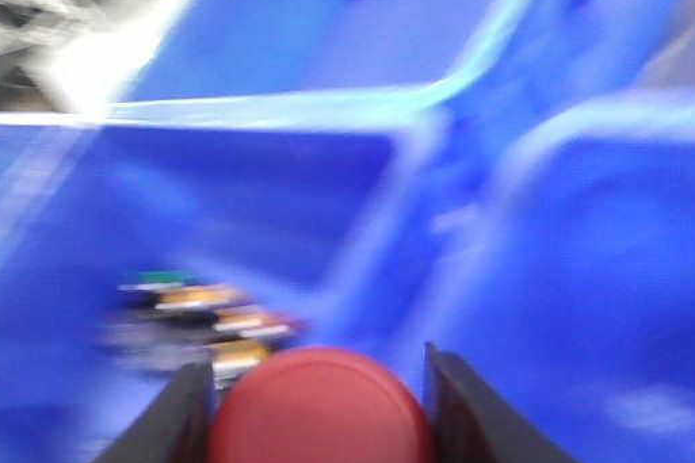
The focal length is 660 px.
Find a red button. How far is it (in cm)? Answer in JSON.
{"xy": [321, 450], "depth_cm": 10.1}
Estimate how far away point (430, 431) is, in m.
0.104
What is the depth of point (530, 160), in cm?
25.4
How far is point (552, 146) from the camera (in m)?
0.254
